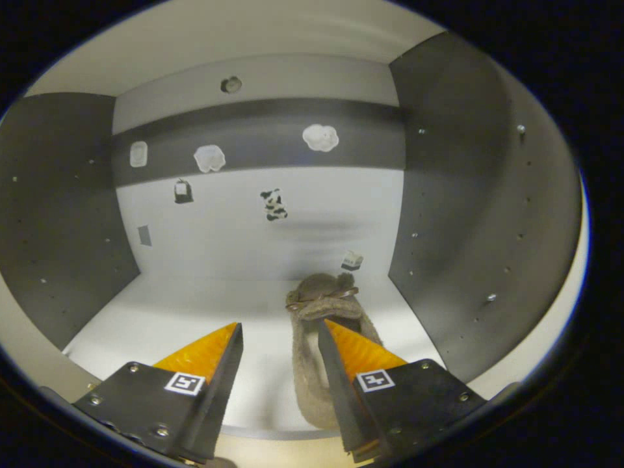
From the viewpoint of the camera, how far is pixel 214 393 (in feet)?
0.183

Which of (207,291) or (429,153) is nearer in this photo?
(429,153)

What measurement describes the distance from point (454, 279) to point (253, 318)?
0.845 ft

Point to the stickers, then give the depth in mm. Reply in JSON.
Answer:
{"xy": [273, 204], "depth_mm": 295}

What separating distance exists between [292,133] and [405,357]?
356 millimetres

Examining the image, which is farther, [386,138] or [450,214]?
[386,138]

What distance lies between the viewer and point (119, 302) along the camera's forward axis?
0.225 metres

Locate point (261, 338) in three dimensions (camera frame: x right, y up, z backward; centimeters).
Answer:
(-5.7, -14.6, -22.2)

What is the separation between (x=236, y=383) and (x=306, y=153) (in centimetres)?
32.9

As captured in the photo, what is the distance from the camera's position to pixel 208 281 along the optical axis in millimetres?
324

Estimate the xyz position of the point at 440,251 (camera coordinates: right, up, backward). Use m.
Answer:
(0.157, -0.022, -0.220)

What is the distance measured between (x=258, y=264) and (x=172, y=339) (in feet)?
0.624

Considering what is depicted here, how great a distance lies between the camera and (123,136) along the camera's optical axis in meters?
0.203

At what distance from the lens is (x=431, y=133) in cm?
20.2

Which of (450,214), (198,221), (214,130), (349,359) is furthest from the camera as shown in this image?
(198,221)

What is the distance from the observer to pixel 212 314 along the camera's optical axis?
9.87 inches

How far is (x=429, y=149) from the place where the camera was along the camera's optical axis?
215 millimetres

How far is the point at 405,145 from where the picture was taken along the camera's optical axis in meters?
0.274
